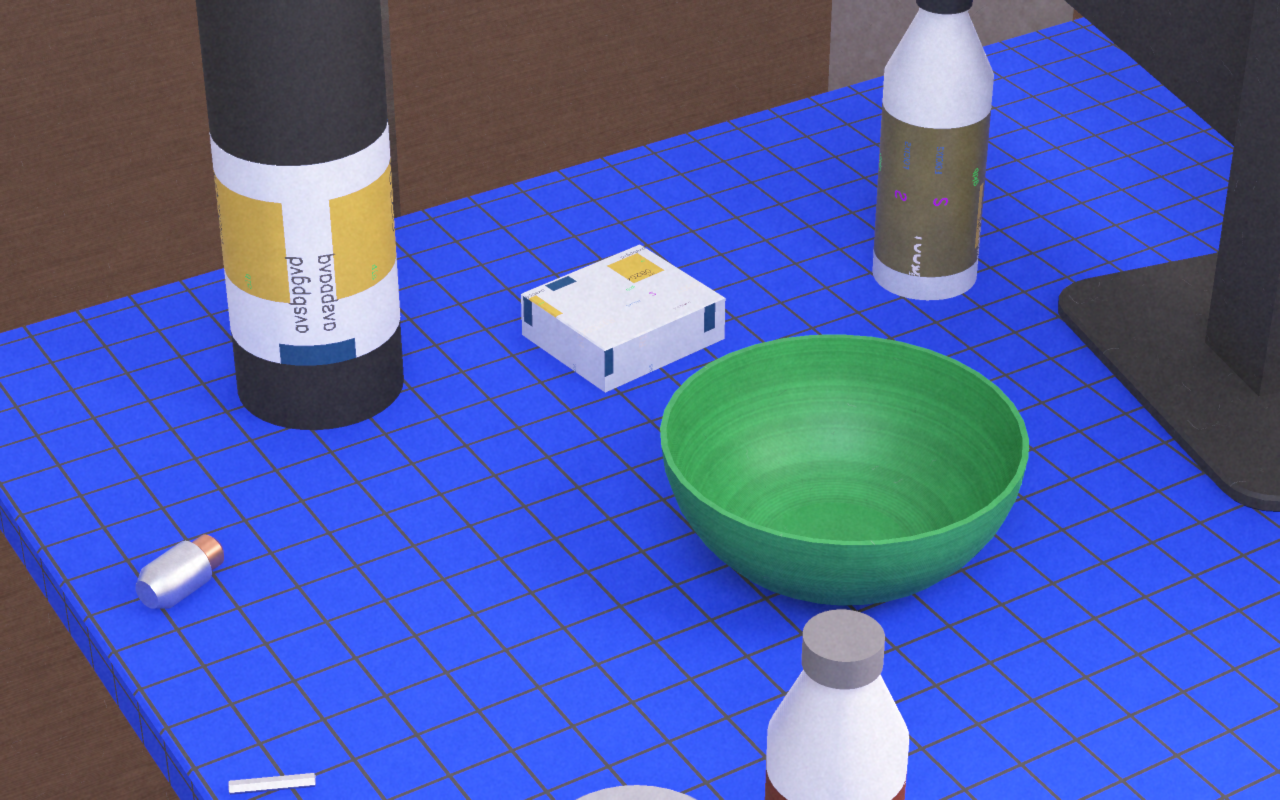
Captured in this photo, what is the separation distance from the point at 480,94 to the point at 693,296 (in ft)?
7.349

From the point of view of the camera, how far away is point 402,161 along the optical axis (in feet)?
11.168

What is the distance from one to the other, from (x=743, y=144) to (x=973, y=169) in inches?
8.84

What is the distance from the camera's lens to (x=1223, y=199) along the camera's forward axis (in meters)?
1.513

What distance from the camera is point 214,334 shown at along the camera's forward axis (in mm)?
1390

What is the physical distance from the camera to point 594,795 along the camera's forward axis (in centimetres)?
103.7

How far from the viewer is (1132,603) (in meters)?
1.196

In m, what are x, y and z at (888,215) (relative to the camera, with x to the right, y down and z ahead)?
(0.137, -0.102, 1.404)

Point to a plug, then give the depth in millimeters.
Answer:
(179,572), 1184 millimeters

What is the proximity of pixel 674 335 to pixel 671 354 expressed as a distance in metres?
0.011

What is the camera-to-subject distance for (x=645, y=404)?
133.4 centimetres

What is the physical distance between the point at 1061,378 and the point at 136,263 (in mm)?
2027

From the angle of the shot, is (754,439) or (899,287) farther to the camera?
(899,287)

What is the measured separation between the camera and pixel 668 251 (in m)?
1.464

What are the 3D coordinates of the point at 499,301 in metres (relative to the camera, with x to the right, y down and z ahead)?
(-0.078, -0.055, 1.419)

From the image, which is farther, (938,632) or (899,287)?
(899,287)

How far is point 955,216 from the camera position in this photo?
1.392 m

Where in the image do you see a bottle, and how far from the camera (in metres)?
(838,719), 0.929 metres

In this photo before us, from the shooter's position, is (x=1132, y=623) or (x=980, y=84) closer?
(x=1132, y=623)
